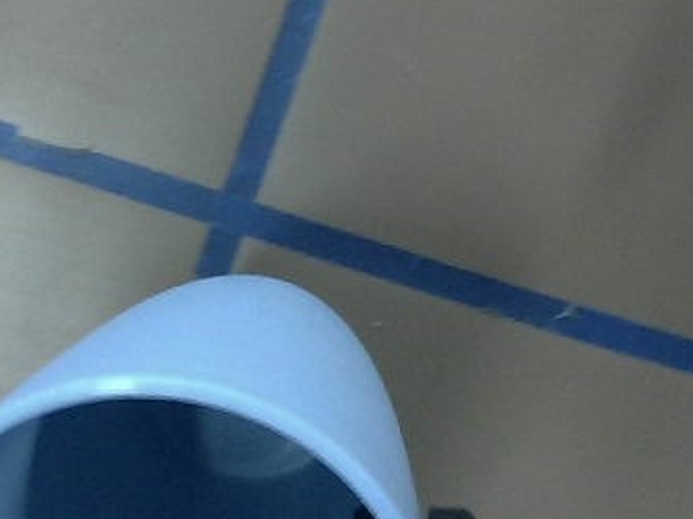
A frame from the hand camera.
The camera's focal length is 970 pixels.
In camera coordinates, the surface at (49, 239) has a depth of 27.3 cm.
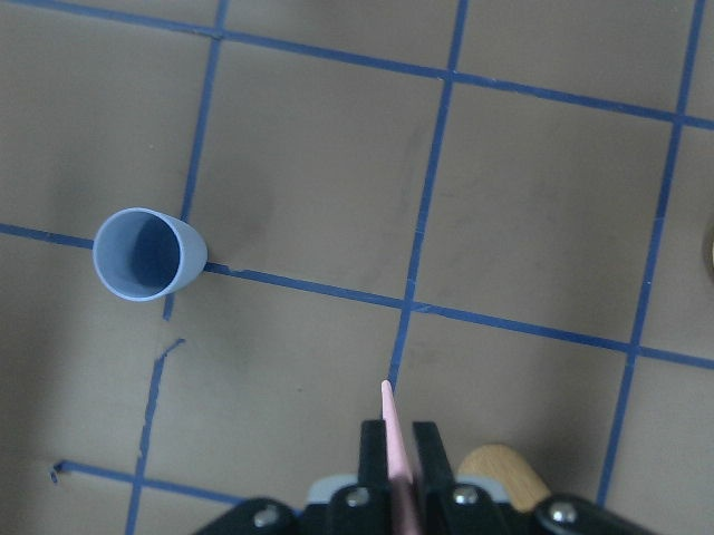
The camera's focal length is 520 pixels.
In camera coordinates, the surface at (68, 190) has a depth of 54.7 cm.
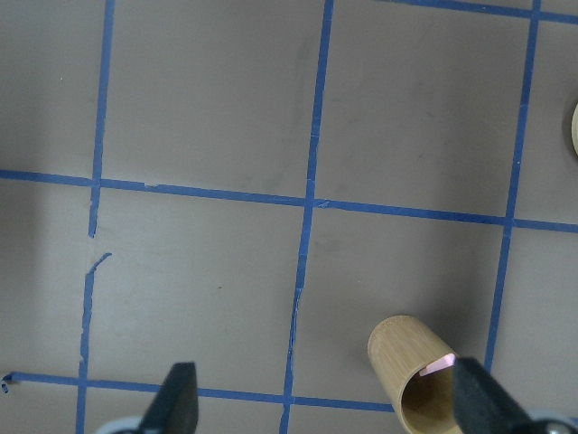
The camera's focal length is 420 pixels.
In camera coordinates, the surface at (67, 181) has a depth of 48.1 cm.
